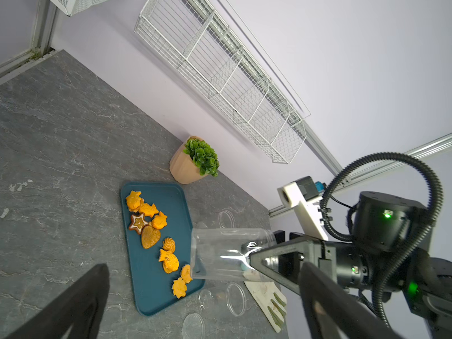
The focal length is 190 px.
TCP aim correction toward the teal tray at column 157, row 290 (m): 0.098 to the left / 0.362 down
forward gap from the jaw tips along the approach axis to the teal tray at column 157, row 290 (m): 0.217
